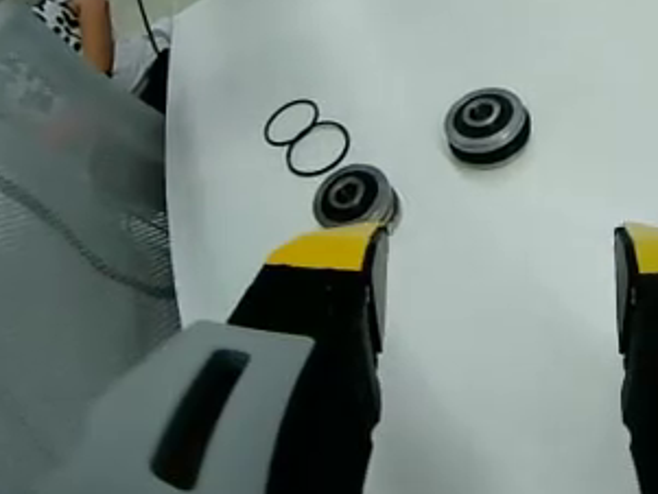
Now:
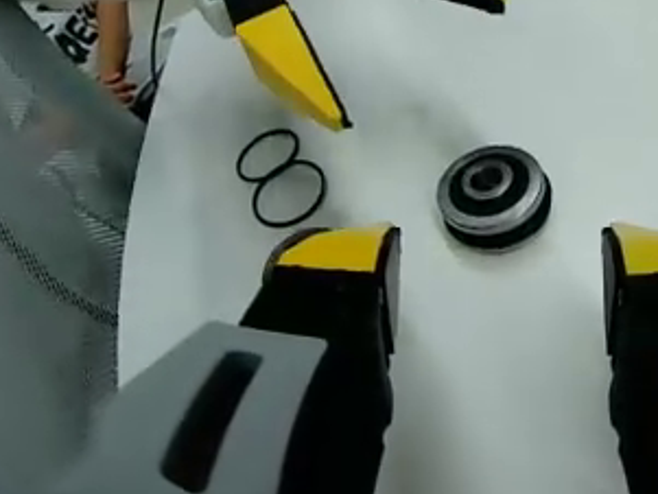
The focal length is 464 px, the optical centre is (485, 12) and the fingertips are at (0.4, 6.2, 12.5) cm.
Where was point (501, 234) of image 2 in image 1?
[495, 151]
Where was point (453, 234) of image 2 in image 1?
[458, 157]
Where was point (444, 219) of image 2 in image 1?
[450, 143]
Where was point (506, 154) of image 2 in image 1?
[495, 93]
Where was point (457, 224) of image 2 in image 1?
[460, 145]
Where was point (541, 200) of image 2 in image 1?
[522, 125]
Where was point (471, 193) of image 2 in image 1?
[469, 122]
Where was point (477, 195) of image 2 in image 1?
[475, 123]
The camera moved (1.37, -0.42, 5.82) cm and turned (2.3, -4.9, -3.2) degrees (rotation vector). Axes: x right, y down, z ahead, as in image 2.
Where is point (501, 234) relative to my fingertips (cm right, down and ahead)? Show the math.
In image 1: (495, 151)
Lens distortion: too large to triangulate
Estimated depth ≈ 15.0 cm
Right of the camera ≈ 0.6 cm
Down from the camera ≈ 7.8 cm
From the fingertips = (right, down, depth) - fingertips = (0.6, 7.8, 15.0) - (0.4, 6.2, 12.5) = (0.2, 1.6, 2.5) cm
Between the fingers? no
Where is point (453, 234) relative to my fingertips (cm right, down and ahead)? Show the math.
In image 1: (458, 157)
Lens distortion: too large to triangulate
Estimated depth ≈ 16.2 cm
Right of the camera ≈ -1.2 cm
Down from the camera ≈ 8.5 cm
From the fingertips = (right, down, depth) - fingertips = (-1.2, 8.5, 16.2) - (0.4, 6.2, 12.5) = (-1.6, 2.3, 3.7) cm
Between the fingers? no
